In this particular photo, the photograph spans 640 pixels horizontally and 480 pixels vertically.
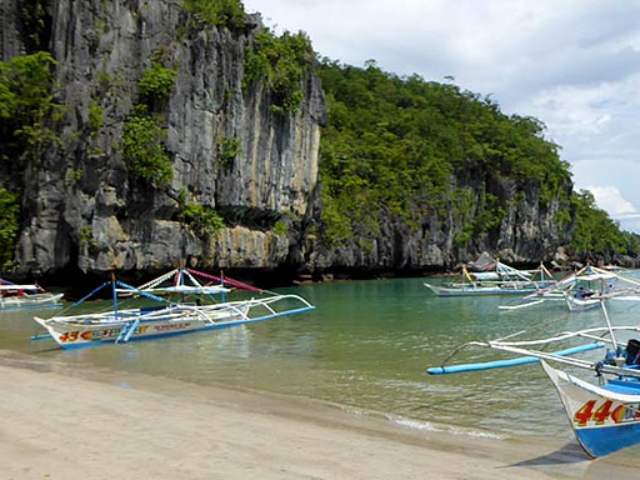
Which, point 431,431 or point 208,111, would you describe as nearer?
point 431,431

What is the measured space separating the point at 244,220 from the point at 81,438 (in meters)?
33.3

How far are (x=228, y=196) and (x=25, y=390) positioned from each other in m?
27.0

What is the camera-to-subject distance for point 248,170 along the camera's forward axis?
38.5 metres

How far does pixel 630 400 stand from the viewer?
7.96 metres

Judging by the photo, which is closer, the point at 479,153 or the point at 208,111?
the point at 208,111

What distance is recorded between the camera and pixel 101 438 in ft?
26.6

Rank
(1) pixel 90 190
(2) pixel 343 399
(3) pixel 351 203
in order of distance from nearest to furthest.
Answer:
(2) pixel 343 399 → (1) pixel 90 190 → (3) pixel 351 203

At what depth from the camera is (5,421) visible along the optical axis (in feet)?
28.3

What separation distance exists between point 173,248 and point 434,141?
131 feet

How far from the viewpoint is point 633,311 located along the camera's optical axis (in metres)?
29.2

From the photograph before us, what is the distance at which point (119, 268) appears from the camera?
33.8 meters

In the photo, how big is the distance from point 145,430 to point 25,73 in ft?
99.1

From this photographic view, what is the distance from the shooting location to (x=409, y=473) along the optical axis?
6910 mm

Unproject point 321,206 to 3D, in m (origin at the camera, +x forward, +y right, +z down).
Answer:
(50.43, 0.28, -2.86)

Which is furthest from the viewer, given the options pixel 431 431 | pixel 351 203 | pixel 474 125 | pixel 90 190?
pixel 474 125

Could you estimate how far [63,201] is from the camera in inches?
1300

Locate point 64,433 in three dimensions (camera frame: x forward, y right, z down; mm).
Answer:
(8243, -3358, 2573)

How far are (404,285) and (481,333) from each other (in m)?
29.7

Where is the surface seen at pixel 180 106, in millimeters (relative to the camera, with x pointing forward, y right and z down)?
(34827, -7893, -7682)

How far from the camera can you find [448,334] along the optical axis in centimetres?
2118

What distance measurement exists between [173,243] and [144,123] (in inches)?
275
